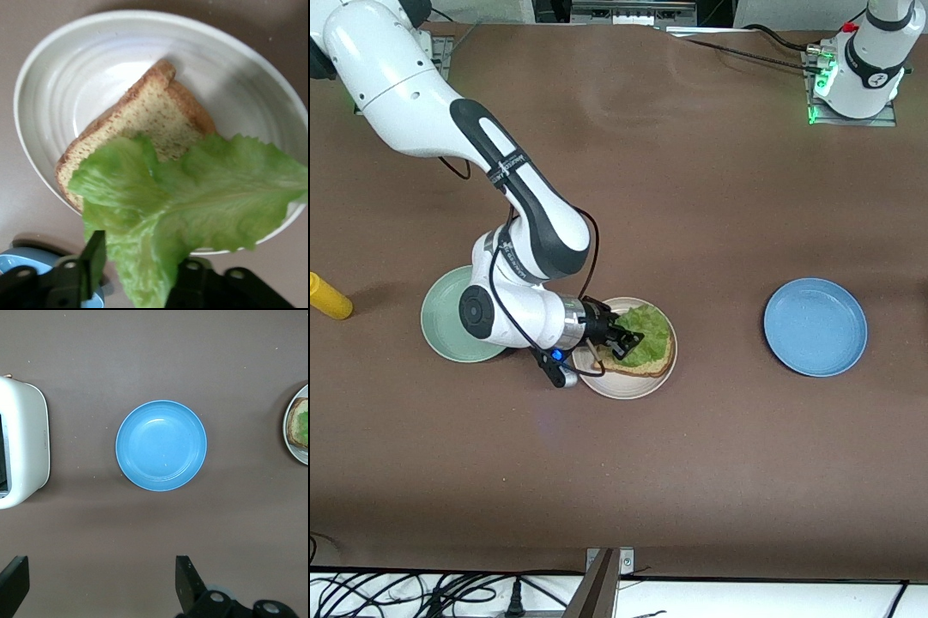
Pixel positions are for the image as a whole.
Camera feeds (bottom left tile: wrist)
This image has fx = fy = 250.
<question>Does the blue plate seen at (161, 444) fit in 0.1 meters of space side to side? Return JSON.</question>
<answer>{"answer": false}</answer>
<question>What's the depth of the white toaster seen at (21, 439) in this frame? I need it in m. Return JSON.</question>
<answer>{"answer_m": 0.40}</answer>
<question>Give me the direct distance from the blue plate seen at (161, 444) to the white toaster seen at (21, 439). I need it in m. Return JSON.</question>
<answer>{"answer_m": 0.29}</answer>
